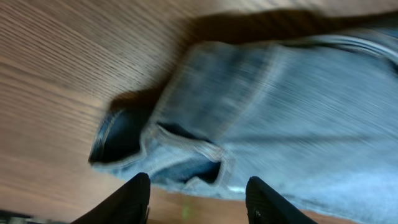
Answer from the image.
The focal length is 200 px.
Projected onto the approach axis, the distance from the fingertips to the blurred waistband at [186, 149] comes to 45 mm.
